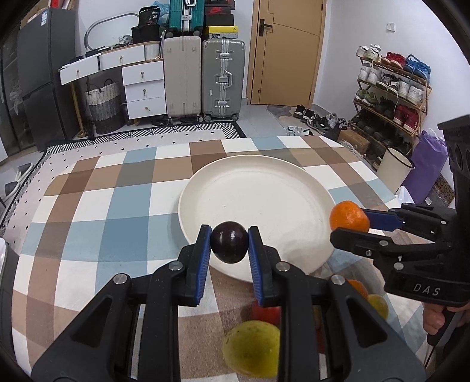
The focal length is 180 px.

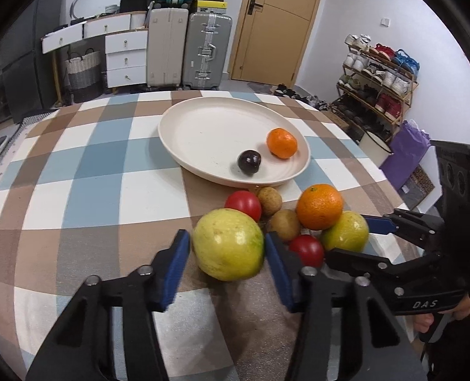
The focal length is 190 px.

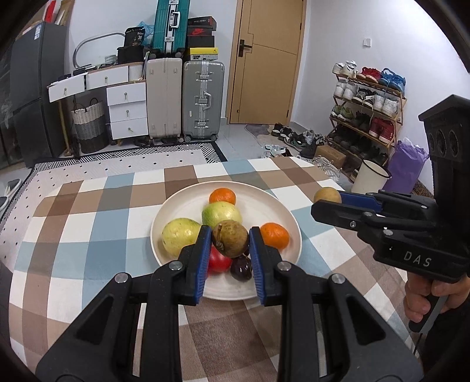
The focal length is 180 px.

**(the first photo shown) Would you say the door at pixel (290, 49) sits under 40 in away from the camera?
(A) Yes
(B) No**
B

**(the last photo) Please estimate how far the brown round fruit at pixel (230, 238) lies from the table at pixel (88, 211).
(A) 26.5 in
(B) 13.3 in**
B

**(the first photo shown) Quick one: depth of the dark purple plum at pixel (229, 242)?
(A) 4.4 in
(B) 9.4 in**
A

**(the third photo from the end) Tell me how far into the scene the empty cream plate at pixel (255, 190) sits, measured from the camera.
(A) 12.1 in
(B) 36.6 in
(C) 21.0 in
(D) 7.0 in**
A

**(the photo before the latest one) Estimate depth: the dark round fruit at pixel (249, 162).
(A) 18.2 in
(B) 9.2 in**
B

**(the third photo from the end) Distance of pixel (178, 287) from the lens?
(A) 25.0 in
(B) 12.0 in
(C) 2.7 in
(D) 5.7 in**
C

